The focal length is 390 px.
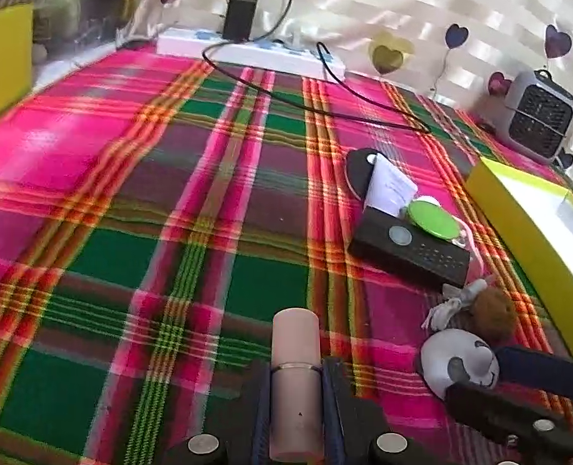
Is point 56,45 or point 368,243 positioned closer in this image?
point 368,243

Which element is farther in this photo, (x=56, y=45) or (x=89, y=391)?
(x=56, y=45)

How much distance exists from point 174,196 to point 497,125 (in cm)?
51.5

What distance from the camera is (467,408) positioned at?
5.15 inches

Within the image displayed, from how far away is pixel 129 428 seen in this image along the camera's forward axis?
0.366 feet

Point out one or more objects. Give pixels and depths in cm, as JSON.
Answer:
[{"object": "pale pink tube", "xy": [295, 384], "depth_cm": 10.9}]

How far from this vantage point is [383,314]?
181 millimetres

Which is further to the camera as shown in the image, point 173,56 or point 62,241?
point 173,56

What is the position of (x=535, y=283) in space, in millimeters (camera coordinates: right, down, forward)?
(178, 32, 232)

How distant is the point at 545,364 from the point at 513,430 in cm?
5.6

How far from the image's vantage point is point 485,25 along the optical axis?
49.4cm

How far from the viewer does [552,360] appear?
13.9 cm

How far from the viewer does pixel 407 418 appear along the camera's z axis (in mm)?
137

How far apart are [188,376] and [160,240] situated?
0.08 m

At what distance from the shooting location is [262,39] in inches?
20.31

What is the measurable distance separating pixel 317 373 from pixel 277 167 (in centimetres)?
17.9

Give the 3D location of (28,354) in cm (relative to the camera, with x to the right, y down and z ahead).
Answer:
(-10.1, 4.5, 12.0)

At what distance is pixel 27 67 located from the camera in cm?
28.7
